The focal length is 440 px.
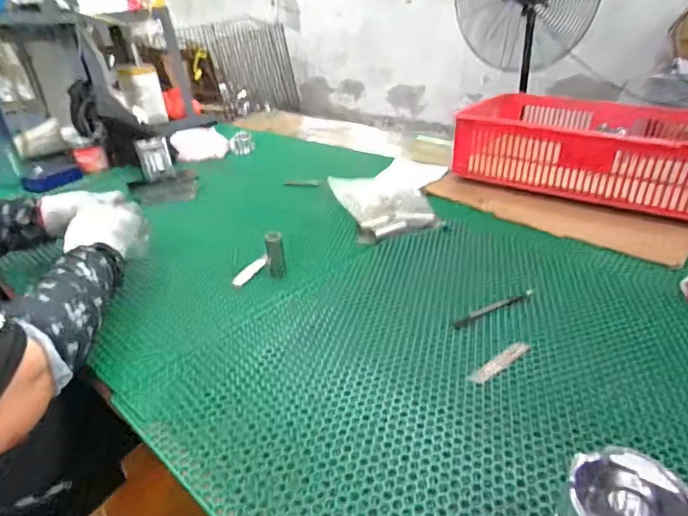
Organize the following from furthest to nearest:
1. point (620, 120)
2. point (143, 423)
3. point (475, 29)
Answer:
point (475, 29) > point (620, 120) > point (143, 423)

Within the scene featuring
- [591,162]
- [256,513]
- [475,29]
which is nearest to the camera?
[256,513]

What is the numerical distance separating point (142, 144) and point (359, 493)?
3.475 feet

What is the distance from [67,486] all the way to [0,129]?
95.8 centimetres

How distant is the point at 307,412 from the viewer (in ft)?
1.649

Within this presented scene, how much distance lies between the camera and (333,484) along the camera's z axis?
42.8 centimetres

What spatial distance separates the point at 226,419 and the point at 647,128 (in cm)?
109.6

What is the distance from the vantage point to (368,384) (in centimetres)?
53.2

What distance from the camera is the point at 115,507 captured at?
0.690 meters

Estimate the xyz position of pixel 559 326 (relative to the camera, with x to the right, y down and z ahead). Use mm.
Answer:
(302, 96, 590)

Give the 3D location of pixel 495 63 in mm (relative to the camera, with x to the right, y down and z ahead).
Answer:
(681, -868, 1906)

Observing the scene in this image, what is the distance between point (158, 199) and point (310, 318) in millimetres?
641

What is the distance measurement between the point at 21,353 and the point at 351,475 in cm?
35.7

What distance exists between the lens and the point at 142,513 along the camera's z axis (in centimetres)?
71.8

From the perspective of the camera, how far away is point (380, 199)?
34.62 inches

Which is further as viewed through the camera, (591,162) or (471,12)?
(471,12)

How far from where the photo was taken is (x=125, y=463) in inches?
27.30

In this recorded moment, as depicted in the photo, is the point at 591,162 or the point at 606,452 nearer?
the point at 606,452

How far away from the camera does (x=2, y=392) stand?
0.457m

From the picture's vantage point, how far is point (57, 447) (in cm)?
57.3

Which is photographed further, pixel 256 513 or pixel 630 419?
pixel 630 419

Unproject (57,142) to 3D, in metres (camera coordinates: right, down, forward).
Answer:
(-0.815, -0.331, 1.304)

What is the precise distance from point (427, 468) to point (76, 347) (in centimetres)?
41.8
